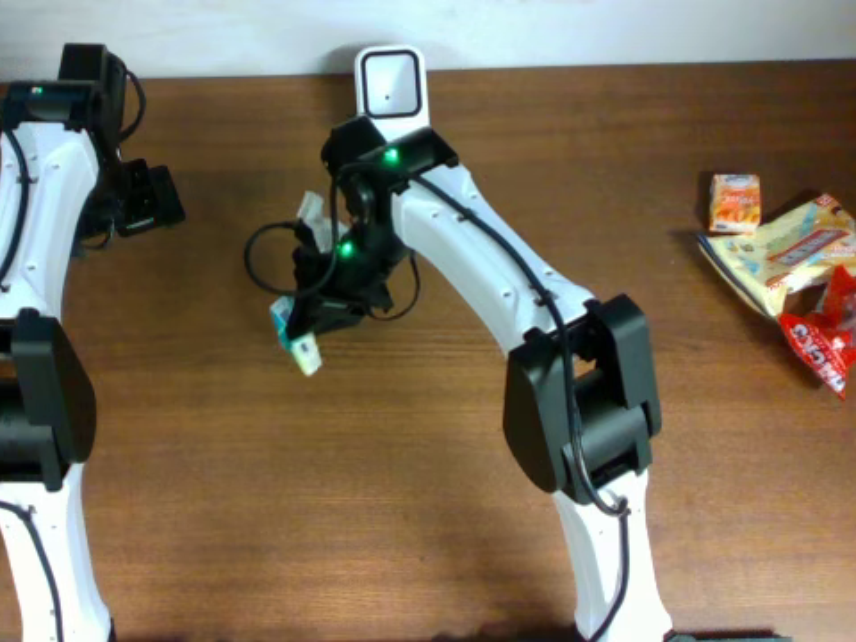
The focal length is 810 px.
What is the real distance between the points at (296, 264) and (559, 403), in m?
0.33
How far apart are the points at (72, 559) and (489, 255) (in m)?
0.39
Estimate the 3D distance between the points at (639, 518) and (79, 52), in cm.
60.6
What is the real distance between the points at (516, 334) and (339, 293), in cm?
26.0
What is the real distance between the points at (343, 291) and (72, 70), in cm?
31.5
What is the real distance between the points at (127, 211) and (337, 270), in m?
0.22
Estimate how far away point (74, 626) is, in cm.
64.6
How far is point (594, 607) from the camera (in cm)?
65.6
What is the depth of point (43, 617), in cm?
63.9
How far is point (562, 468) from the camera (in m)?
0.55
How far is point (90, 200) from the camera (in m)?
0.75
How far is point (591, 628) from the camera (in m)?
0.67
